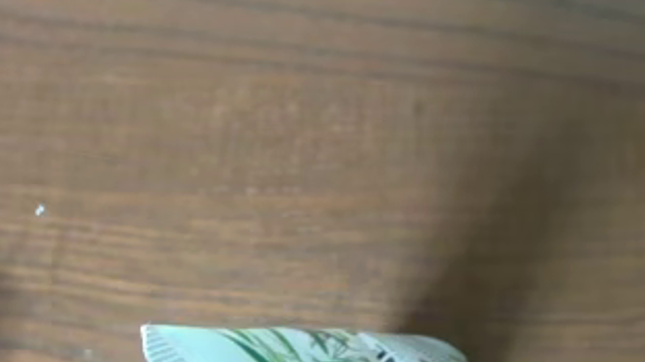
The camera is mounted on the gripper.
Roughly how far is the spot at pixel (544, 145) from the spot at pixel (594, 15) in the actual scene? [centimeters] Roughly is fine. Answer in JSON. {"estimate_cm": 7}
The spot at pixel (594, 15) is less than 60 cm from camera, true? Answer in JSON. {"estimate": true}
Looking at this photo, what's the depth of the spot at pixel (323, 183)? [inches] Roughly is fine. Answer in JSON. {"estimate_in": 12}
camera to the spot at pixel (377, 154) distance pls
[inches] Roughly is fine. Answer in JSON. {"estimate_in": 12}
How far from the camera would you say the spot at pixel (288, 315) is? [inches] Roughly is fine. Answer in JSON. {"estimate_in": 12}
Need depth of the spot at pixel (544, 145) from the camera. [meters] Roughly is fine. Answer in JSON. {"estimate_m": 0.29}
